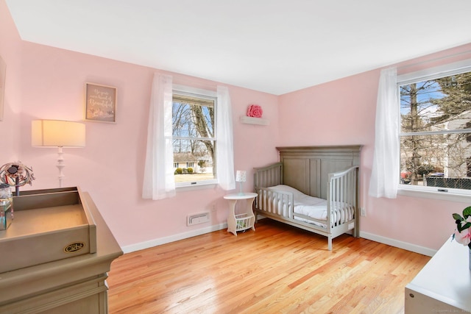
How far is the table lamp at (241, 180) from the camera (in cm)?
317.6
